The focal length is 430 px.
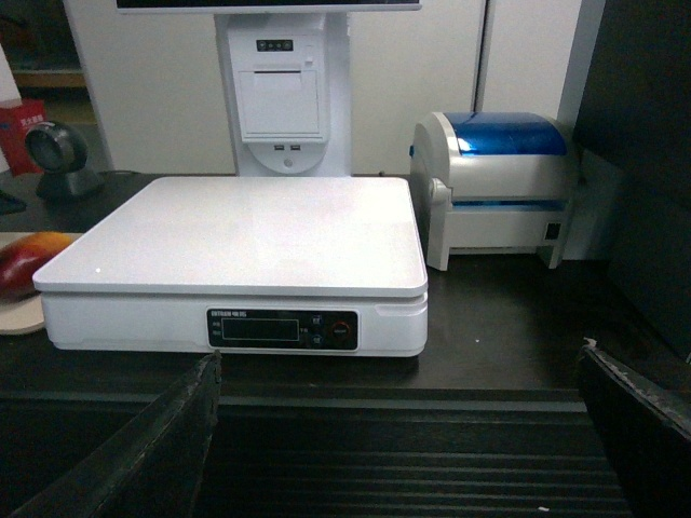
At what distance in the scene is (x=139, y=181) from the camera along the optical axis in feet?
2.84

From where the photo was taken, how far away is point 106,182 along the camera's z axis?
861 millimetres

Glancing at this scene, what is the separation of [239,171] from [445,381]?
1.560 ft

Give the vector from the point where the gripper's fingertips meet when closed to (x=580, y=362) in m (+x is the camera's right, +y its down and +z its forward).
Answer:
(0.041, -0.002, -0.005)

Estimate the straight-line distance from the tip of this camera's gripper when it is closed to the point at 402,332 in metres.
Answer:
0.28

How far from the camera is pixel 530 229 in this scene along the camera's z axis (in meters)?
0.53

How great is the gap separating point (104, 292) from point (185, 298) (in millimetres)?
72

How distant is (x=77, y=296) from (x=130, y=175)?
60.6 cm

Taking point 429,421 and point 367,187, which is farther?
point 367,187

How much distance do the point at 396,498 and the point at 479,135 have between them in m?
0.41

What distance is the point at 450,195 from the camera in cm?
50.3

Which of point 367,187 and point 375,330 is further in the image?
point 367,187

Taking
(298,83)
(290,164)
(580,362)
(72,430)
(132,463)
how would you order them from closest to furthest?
(132,463), (580,362), (72,430), (298,83), (290,164)

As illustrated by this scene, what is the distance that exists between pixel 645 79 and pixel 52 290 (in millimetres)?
553

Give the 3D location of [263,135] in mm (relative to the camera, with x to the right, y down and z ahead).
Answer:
(-127, -190, 616)

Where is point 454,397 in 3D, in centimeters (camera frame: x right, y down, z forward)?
(9.0, 11.5, 39.0)

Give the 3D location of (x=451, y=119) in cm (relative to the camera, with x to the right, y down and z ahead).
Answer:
(12.5, -19.1, 55.2)

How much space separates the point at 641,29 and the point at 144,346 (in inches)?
20.95

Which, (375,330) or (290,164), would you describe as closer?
(375,330)

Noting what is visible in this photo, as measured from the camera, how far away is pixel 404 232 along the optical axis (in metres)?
0.46

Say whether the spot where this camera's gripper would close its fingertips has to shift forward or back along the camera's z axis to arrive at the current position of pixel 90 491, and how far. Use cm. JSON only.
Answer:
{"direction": "back", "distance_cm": 3.9}

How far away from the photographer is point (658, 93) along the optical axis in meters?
0.37

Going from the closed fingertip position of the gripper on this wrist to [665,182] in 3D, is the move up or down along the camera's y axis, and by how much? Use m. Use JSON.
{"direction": "up", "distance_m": 0.096}

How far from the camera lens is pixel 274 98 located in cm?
59.1

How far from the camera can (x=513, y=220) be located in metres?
0.52

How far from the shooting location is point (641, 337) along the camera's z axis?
44.5 cm

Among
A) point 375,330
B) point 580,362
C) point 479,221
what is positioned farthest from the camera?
point 479,221
